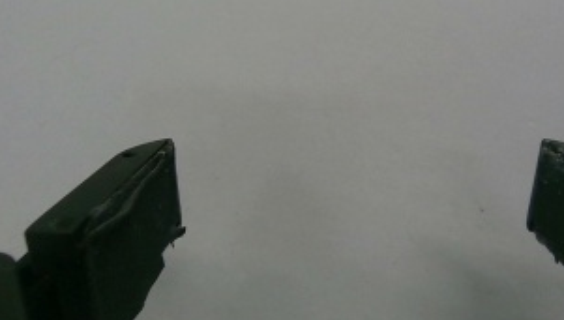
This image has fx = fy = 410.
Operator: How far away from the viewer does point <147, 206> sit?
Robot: 81 millimeters.
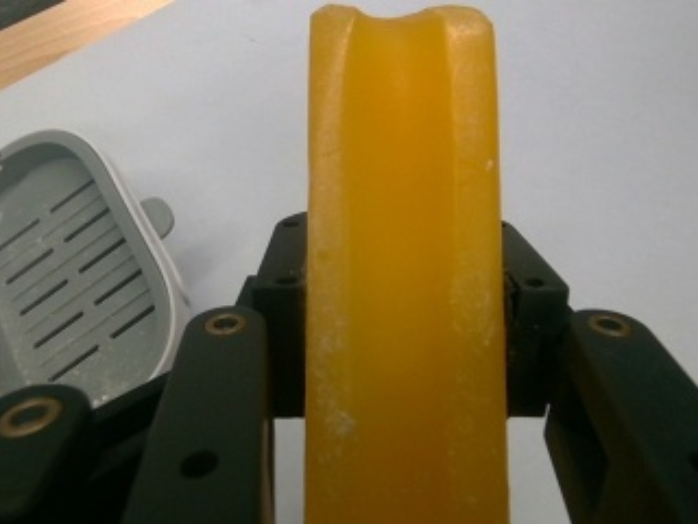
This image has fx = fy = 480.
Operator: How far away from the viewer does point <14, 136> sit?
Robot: 257 millimeters.
